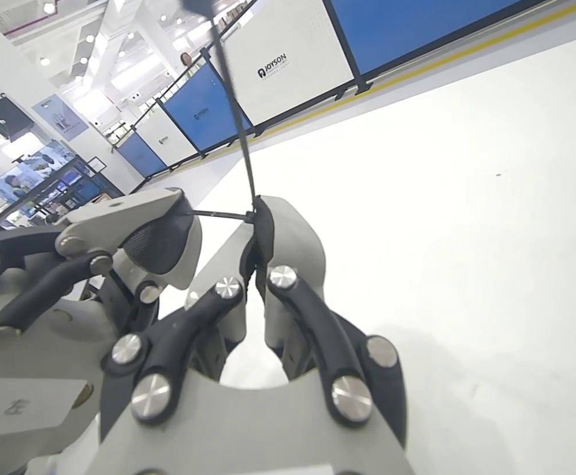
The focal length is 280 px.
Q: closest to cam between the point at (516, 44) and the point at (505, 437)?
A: the point at (505, 437)
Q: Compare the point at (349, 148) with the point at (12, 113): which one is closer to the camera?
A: the point at (349, 148)
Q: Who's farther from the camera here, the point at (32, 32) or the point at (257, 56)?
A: the point at (32, 32)
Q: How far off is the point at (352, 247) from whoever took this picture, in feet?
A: 0.9 ft
